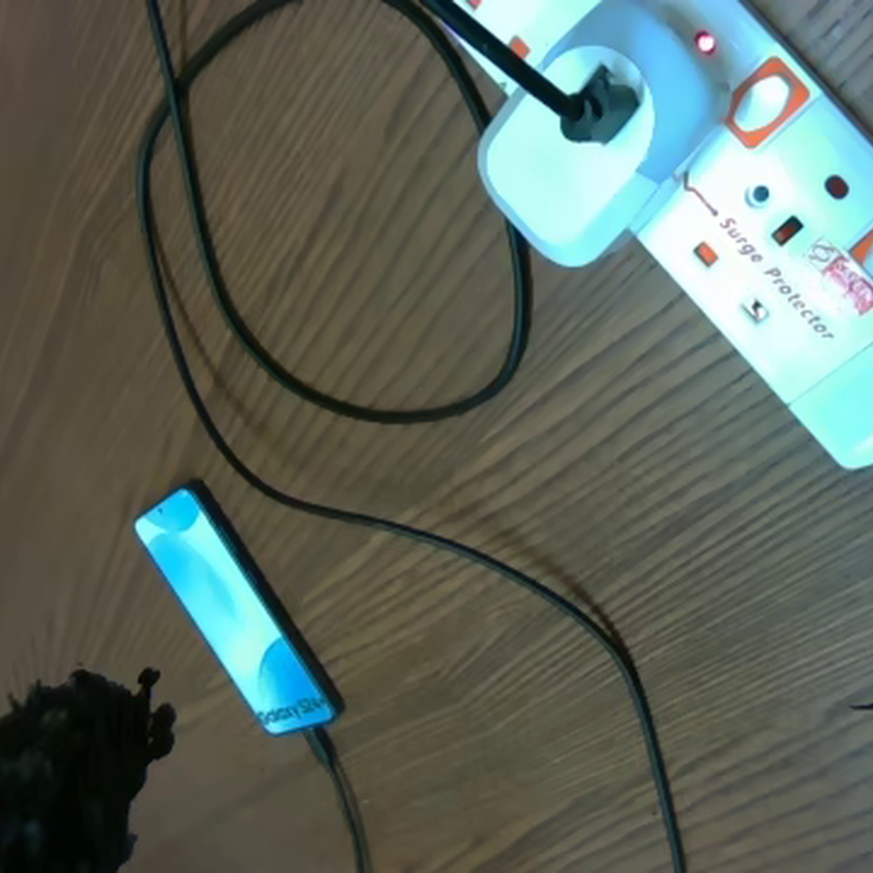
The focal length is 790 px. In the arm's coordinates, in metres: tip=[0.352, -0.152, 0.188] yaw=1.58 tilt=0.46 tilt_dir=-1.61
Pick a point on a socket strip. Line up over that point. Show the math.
Socket strip: at (825, 267)
Spot straight below the gripper: (785, 348)
Offset right in the image ≈ 0.008 m
Offset up in the image ≈ 0.025 m
Image right, in the arm's axes = (cos(yaw), sin(yaw)) = (cos(1.58), sin(1.58)) = (-0.009, 1.000)
Image up, in the arm's axes = (-sin(yaw), cos(yaw)) = (-1.000, -0.009)
Move = offset right × image right + offset up × image up = 0.008 × (-0.009, 1.000) + 0.025 × (-1.000, -0.009) = (-0.025, 0.008) m
New position = tip + move = (0.352, -0.152) + (-0.025, 0.008) = (0.327, -0.144) m
Length of the move = √((-0.025)² + 0.008²) = 0.026 m
Lined up before moving (within 0.02 m)? 0.026 ≥ 0.02, so no
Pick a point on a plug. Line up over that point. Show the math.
Plug: at (595, 103)
Spot straight below the gripper: (785, 348)
Offset right in the image ≈ -0.049 m
Offset up in the image ≈ 0.067 m
Image right, in the arm's axes = (cos(yaw), sin(yaw)) = (cos(1.58), sin(1.58)) = (-0.009, 1.000)
Image up, in the arm's axes = (-sin(yaw), cos(yaw)) = (-1.000, -0.009)
Move = offset right × image right + offset up × image up = -0.049 × (-0.009, 1.000) + 0.067 × (-1.000, -0.009) = (-0.067, -0.050) m
New position = tip + move = (0.352, -0.152) + (-0.067, -0.050) = (0.285, -0.202) m
Length of the move = √((-0.067)² + (-0.050)²) = 0.084 m
Lined up before moving (within 0.02 m)? 0.084 ≥ 0.02, so no
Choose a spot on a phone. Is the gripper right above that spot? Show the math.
Phone: at (234, 609)
Spot straight below the gripper: (785, 348)
Offset right in the image ≈ -0.285 m
Offset up in the image ≈ -0.203 m
Image right, in the arm's axes = (cos(yaw), sin(yaw)) = (cos(1.58), sin(1.58)) = (-0.009, 1.000)
Image up, in the arm's axes = (-sin(yaw), cos(yaw)) = (-1.000, -0.009)
Move = offset right × image right + offset up × image up = -0.285 × (-0.009, 1.000) + (-0.203) × (-1.000, -0.009) = (0.206, -0.283) m
New position = tip + move = (0.352, -0.152) + (0.206, -0.283) = (0.558, -0.435) m
Length of the move = √(0.206² + (-0.283)²) = 0.350 m
Lined up (within 0.02 m)? 0.350 ≥ 0.02, so no
